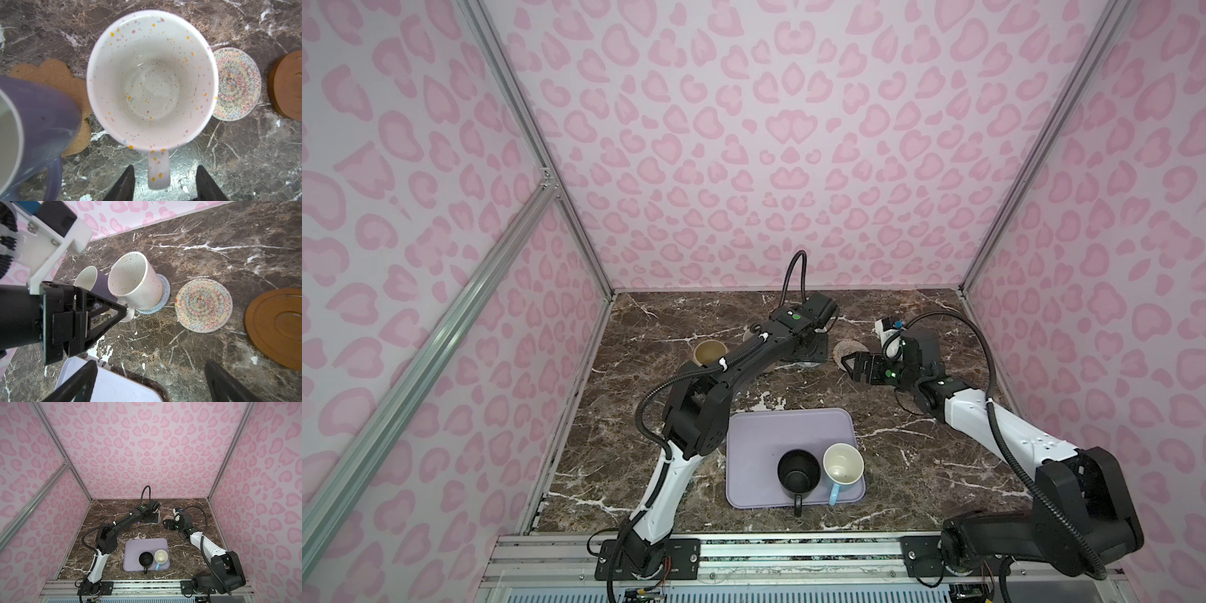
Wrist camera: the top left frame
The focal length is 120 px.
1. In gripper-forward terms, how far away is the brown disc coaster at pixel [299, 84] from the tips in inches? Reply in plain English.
Looks like 5.3 inches.
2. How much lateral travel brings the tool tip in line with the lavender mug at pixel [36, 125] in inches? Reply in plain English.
It comes to 3.7 inches left.
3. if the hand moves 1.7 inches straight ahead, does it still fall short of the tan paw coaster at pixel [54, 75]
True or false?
true
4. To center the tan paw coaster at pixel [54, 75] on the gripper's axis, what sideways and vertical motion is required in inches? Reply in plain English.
5.5 inches left and 1.7 inches up to line up with the tan paw coaster at pixel [54, 75].
